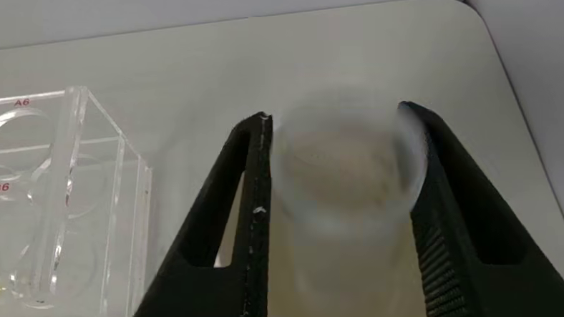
which of the spot at <511, 265> and the spot at <39, 239> does the camera see from farther away
Reply in plain English.
Answer:
That would be the spot at <39, 239>.
which of the spot at <268, 42> and the spot at <16, 262> does the camera see from farther away
Reply in plain English.
Answer:
That would be the spot at <268, 42>.
which of the spot at <10, 19> and the spot at <304, 186> does the camera see from farther away
Reply in plain English.
Answer:
That would be the spot at <10, 19>.
Say the depth of the spot at <404, 198>. Reply in plain English.
Answer:
117 mm from the camera.
How far from the spot at <511, 265> is the spot at <10, 19>? Reply in plain English.
Answer:
They're about 300 mm apart.
